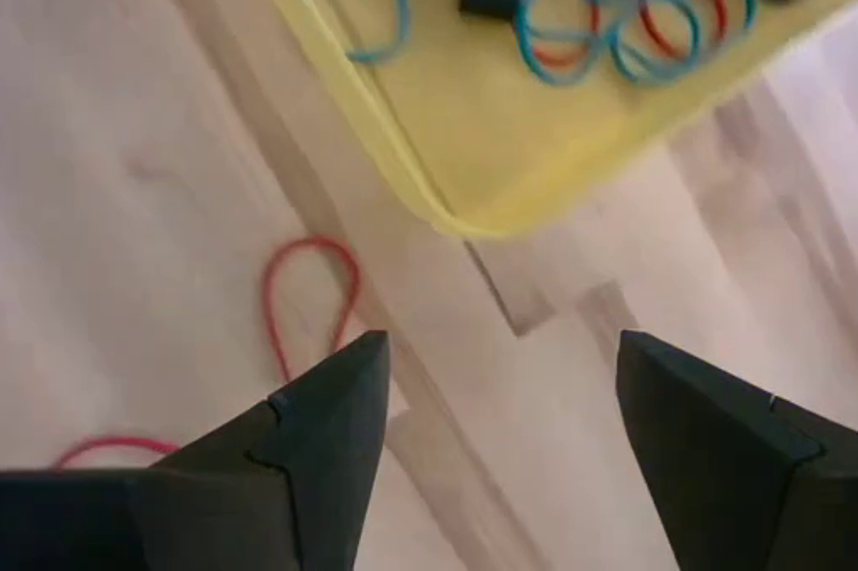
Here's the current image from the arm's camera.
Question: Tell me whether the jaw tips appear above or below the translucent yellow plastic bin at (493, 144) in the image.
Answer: below

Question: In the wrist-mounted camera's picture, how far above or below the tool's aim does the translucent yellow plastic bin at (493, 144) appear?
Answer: 2.8 centimetres up

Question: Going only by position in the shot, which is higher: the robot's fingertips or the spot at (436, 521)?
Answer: the robot's fingertips

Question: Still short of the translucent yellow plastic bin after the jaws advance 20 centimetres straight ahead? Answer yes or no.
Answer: no

